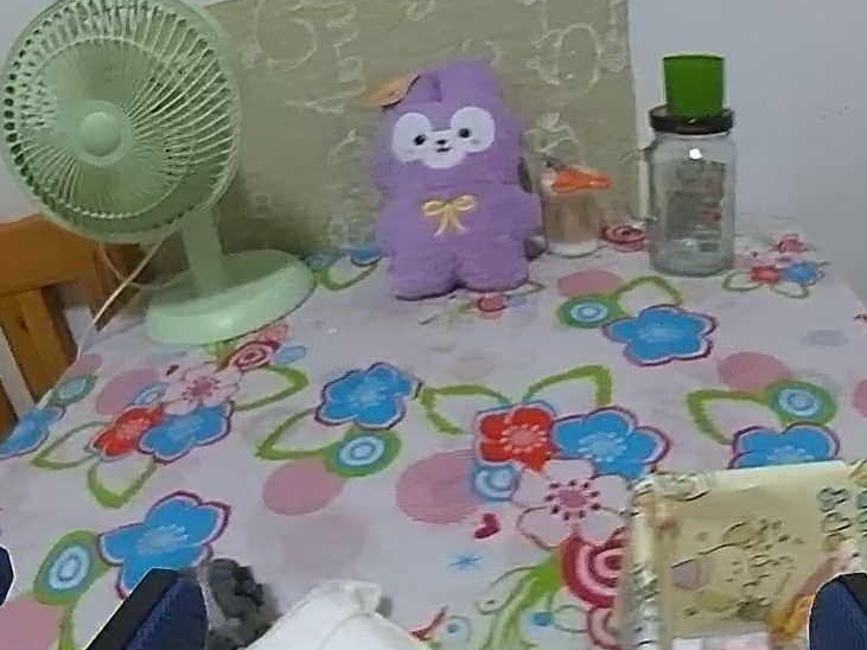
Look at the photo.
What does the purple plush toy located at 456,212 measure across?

Around 12.6 centimeters, I'd say.

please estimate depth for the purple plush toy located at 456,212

Depth: 60.4 centimeters.

